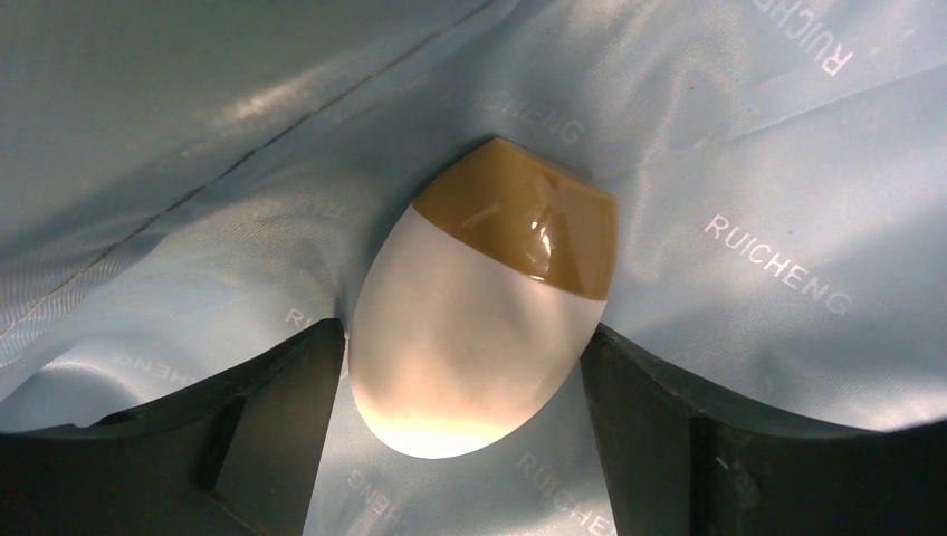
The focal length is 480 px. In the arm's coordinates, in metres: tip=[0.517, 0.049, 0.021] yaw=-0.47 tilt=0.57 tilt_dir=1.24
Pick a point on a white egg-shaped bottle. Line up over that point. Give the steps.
White egg-shaped bottle: pixel (469, 303)
Spot straight below the gripper: (458, 332)
Offset right in the image ≈ 0.005 m
Offset up in the image ≈ 0.018 m
Image right, in the arm's axes = (cos(yaw), sin(yaw)) = (cos(-0.47), sin(-0.47)) = (0.892, -0.453)
Image up, in the arm's axes = (-sin(yaw), cos(yaw)) = (0.453, 0.892)
Move = offset right × image right + offset up × image up = 0.005 × (0.892, -0.453) + 0.018 × (0.453, 0.892) = (0.013, 0.014) m
Goal = tip + move = (0.517, 0.049) + (0.013, 0.014) = (0.530, 0.063) m
Distance to move = √(0.013² + 0.014²) = 0.019 m
Lined up before moving (within 0.02 m)? 0.019 < 0.02, so yes
